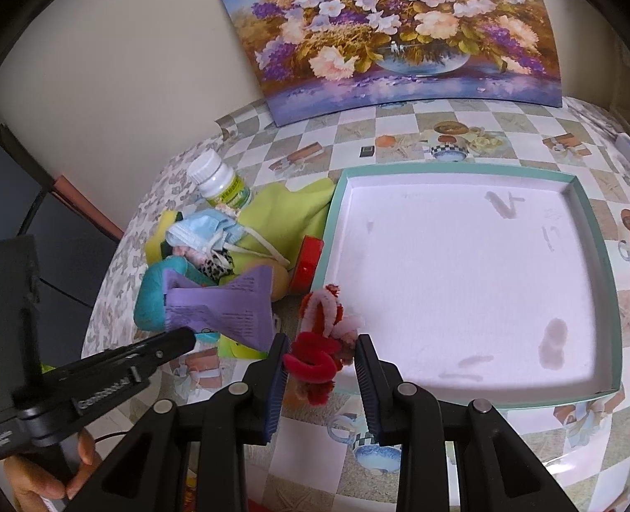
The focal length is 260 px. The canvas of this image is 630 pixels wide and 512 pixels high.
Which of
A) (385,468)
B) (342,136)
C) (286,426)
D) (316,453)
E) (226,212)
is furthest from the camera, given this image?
(342,136)

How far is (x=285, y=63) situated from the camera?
1.231 ft

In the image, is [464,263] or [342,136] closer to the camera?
[464,263]

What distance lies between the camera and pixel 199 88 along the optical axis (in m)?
0.516

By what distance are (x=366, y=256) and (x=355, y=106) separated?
32.2 cm

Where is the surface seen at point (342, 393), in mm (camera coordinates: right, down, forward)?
(23, 113, 188)

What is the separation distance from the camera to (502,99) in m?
0.295

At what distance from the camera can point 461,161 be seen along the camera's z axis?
0.265m

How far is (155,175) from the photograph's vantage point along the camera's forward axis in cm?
82.0

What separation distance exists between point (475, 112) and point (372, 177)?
0.236m

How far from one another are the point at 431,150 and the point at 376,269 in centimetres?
19.0

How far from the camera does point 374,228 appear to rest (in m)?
0.261

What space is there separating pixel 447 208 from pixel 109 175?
50.64 inches

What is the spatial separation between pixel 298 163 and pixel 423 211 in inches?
8.47

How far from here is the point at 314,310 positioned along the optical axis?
4.69 inches

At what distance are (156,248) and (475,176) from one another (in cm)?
38.0

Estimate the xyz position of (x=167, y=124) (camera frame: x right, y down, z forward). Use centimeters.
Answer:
(-45.7, -41.6, 62.1)

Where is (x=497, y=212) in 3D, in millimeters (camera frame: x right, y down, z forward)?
(189, -48, 212)

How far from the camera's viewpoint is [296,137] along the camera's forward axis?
428 millimetres

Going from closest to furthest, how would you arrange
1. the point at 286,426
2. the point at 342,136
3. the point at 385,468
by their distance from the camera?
1. the point at 385,468
2. the point at 286,426
3. the point at 342,136

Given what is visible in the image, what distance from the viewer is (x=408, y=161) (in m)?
0.297

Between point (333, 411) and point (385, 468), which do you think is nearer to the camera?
point (385, 468)

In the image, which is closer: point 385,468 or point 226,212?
point 385,468
